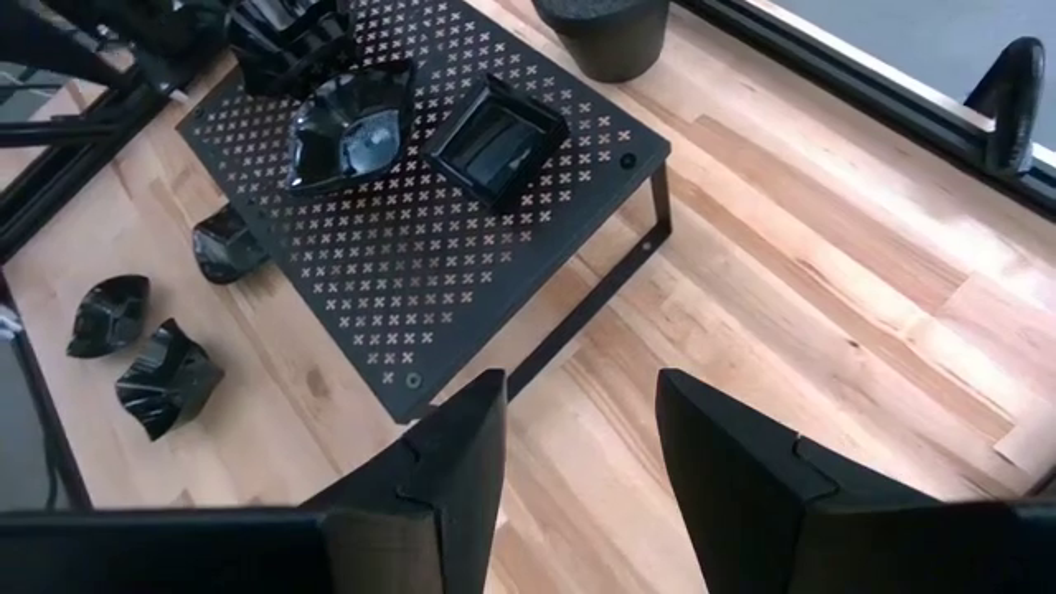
the small glossy dish at (353, 121) broader than 2 inches
(yes/no)
Answer:
Yes
Say the depth of the small glossy dish at (353, 121). In inches, please. Leave out the unit.
Answer:
13.1
